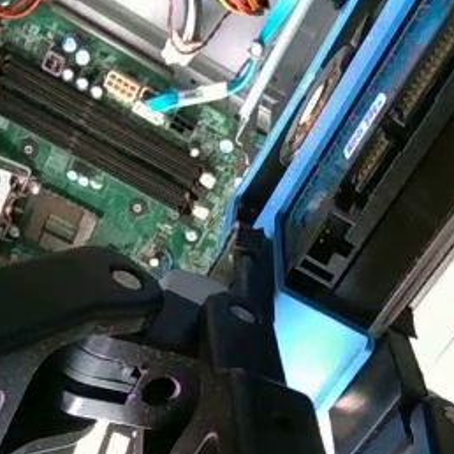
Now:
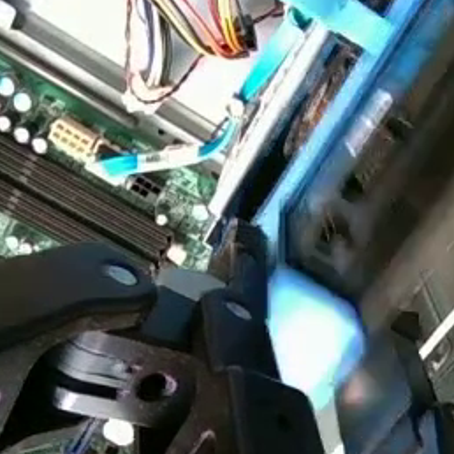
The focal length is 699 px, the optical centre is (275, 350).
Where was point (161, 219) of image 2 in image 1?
[194, 152]
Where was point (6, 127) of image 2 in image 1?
[69, 78]
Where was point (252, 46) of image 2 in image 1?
[266, 6]
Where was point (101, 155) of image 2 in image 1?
[146, 98]
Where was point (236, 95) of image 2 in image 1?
[256, 40]
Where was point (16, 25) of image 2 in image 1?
out of view
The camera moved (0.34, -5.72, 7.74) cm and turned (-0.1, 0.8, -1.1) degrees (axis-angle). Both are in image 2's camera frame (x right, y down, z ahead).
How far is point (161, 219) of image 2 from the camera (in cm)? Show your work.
Same point in image 1: (194, 152)
Lens distortion: small
Without the rotation = (194, 152) rotated by (0.1, -0.8, 1.1) degrees = (188, 149)
Disparity in y = 149 - 219 = -70 px
Pixels from centre = 149 - 350 = -201 px
Depth = (focal length × move down - pixels from centre × move ahead) / disparity = (699 × (-5.72) - (-201) × 7.74) / (-70) = (-3998.28 - (-1555.74)) / (-70) = -2442.54 / (-70) = 34.9 cm
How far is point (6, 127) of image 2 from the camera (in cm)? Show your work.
Same point in image 1: (69, 78)
Lens distortion: small
Without the rotation = (69, 78) rotated by (0.1, -0.8, 1.1) degrees = (64, 71)
Disparity in x = 64 - 6 = 58 px
Pixels from centre = 64 - 275 = -211 px
Depth = (focal length × move right - pixels from centre × move ahead) / disparity = (699 × 0.34 - (-211) × 7.74) / 58 = (237.66 - (-1633.14)) / 58 = 1870.8 / 58 = 32.3 cm
